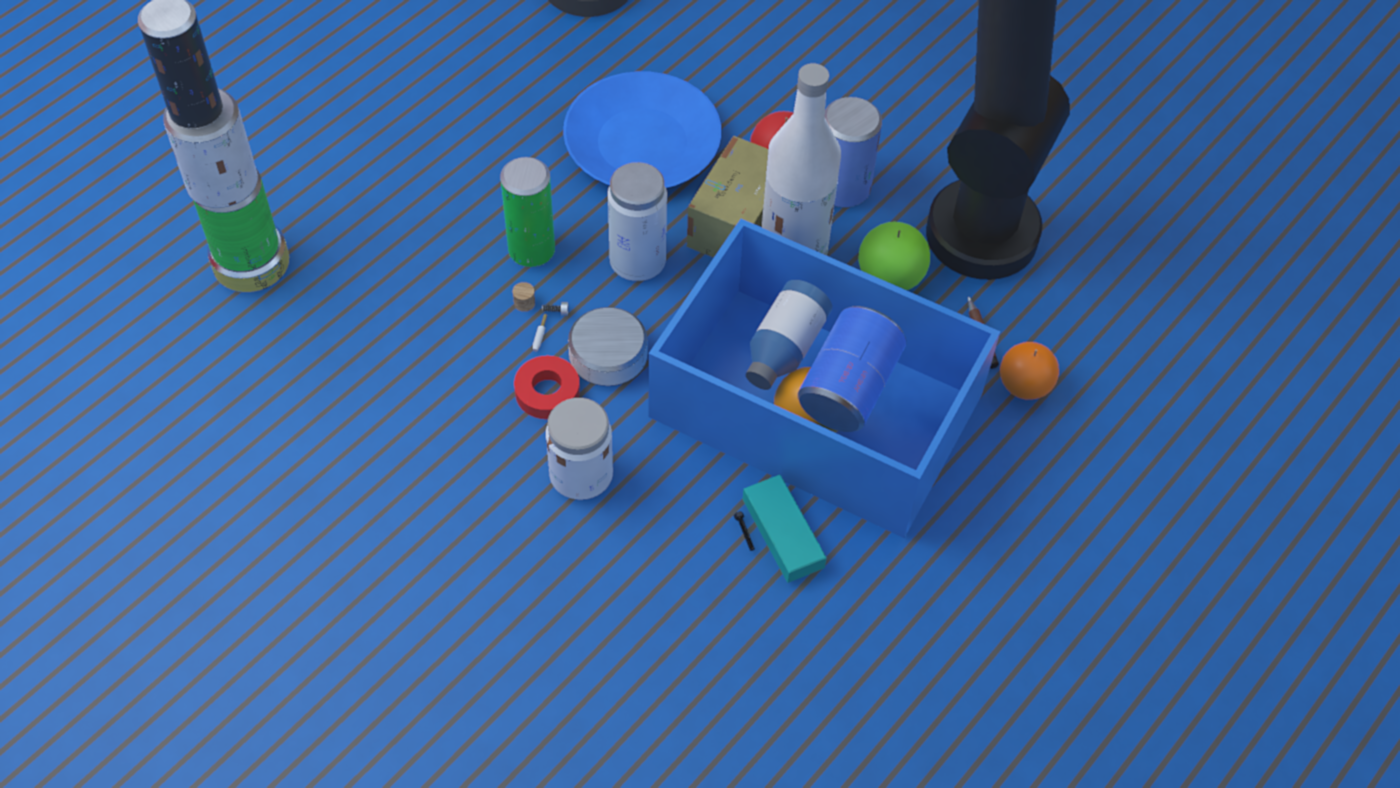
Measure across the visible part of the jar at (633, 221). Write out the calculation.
Actual span ≈ 6.0 cm
Edges: (609, 221), (665, 221)
Span in the image = 665 - 609 = 56 px
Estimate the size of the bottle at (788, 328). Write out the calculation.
Actual span ≈ 12.2 cm
Edges: (755, 385), (814, 286)
Span in the image = √((814 - 755)² + (385 - 286)²) = 115 px
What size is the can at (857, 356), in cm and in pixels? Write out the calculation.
Actual span ≈ 12.6 cm
Edges: (822, 424), (881, 313)
Span in the image = √((881 - 822)² + (424 - 313)²) = 126 px
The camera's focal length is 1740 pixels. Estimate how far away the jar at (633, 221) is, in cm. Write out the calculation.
Depth = focal length × actual span / span in the image = 1740 × 6.0 / 56 = 186.4 cm
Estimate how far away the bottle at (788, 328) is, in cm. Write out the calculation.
Depth = focal length × actual span / span in the image = 1740 × 12.2 / 115 = 184.6 cm
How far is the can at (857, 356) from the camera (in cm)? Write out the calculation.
Depth = focal length × actual span / span in the image = 1740 × 12.6 / 126 = 174.0 cm
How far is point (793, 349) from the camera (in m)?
1.779
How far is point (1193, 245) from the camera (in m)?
1.998
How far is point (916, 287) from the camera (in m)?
1.954
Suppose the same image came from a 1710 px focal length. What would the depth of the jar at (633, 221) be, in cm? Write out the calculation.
Depth = focal length × actual span / span in the image = 1710 × 6.0 / 56 = 183.2 cm
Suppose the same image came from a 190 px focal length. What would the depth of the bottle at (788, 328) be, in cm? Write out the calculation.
Depth = focal length × actual span / span in the image = 190 × 12.2 / 115 = 20.2 cm
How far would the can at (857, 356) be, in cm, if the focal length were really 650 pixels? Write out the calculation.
Depth = focal length × actual span / span in the image = 650 × 12.6 / 126 = 65.0 cm
